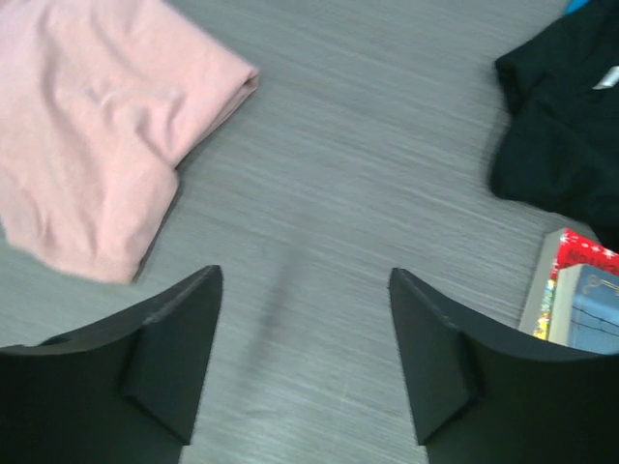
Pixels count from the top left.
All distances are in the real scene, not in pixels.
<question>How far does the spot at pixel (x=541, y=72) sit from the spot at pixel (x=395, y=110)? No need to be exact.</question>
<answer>Approx. 14 centimetres</answer>
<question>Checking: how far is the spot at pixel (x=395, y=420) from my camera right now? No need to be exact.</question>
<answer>Approx. 30 centimetres</answer>
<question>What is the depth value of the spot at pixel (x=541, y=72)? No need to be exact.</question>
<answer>Approx. 36 centimetres</answer>
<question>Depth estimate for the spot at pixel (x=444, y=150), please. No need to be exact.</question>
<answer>Approx. 37 centimetres</answer>
